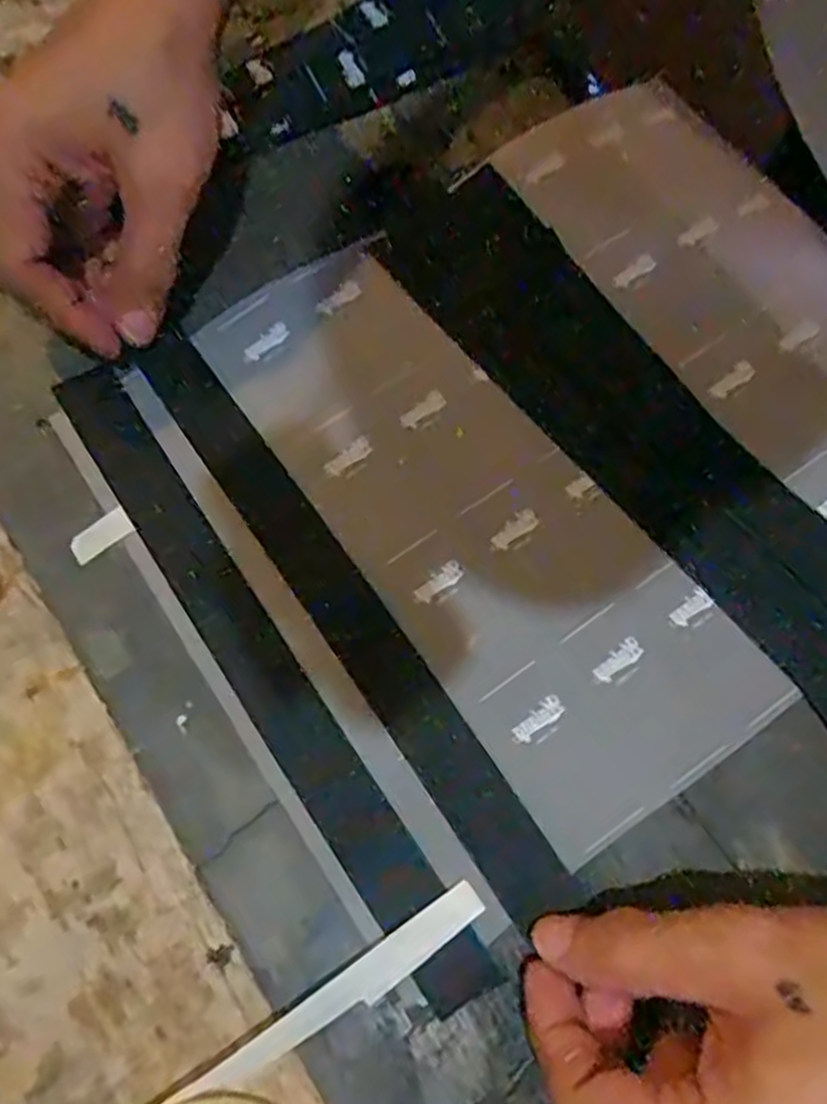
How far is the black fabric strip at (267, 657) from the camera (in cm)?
29.3
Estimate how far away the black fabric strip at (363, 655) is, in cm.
29.7
